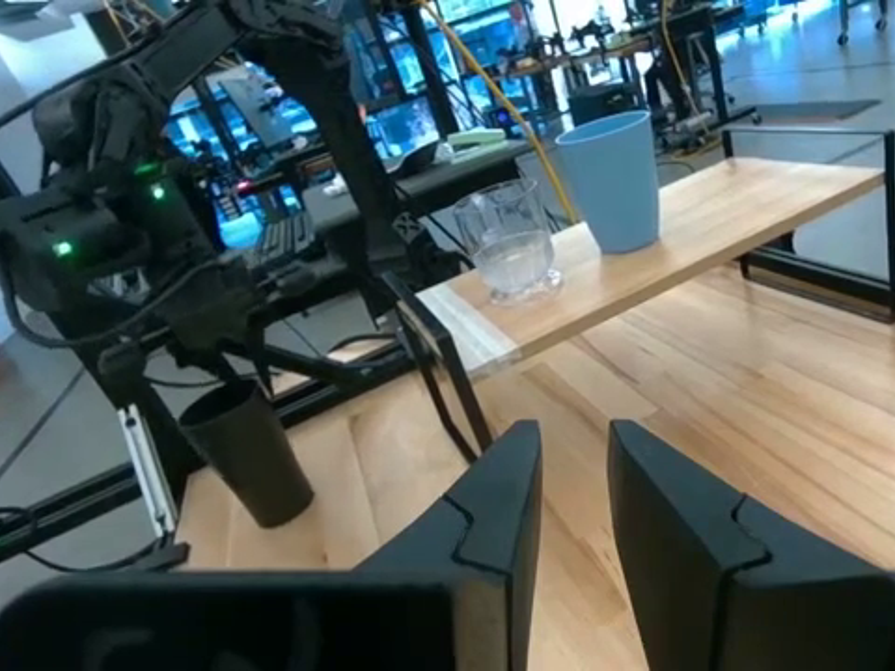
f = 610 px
[request] The blue cup located at [606, 150] width? [centimeters] Number only.
[reply] 7.0
[request] What does the larger black cylindrical cup located at [234, 429] measure lengthwise? [centimeters] Number only.
[reply] 14.2
[request] Please report the distance between the lens and the blue cup located at [606, 150]. [centimeters] Number only.
[reply] 47.5
[request] How much does the blue cup located at [606, 150] measure along its longest side? [centimeters] Number only.
[reply] 11.5
